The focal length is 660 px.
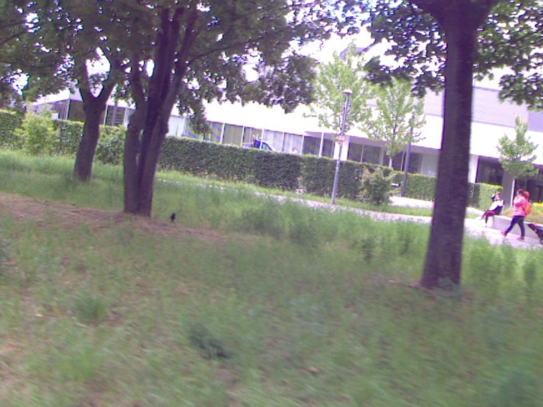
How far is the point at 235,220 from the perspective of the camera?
12.0m

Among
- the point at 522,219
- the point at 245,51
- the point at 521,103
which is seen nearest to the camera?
the point at 245,51

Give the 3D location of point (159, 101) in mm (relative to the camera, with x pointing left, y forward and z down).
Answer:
(1743, 10502, -1543)

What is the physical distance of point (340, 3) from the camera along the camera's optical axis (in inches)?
423

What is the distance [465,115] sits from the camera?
736cm

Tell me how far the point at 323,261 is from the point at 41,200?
518 centimetres

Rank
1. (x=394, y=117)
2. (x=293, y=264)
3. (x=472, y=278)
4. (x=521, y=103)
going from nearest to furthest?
1. (x=293, y=264)
2. (x=472, y=278)
3. (x=521, y=103)
4. (x=394, y=117)

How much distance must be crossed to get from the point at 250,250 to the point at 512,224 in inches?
537

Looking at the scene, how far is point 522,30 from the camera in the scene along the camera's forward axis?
35.8 feet

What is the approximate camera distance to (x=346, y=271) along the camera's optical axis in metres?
8.03

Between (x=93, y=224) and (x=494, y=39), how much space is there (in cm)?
730

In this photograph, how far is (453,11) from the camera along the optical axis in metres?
7.34

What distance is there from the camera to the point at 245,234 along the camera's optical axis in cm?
1154

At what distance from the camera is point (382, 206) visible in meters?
24.2

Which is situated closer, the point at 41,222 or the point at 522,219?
the point at 41,222

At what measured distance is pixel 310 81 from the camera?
519 inches

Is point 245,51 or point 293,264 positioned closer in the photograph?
point 293,264

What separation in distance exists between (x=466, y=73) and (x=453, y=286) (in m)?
2.31

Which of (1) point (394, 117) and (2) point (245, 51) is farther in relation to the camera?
(1) point (394, 117)

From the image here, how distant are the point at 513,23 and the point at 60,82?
795 centimetres

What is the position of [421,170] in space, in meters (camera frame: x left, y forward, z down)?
(-12.19, 52.79, -2.55)

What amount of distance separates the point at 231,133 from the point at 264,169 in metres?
27.8

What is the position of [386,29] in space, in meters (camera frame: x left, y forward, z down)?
(-1.98, 11.15, -2.89)
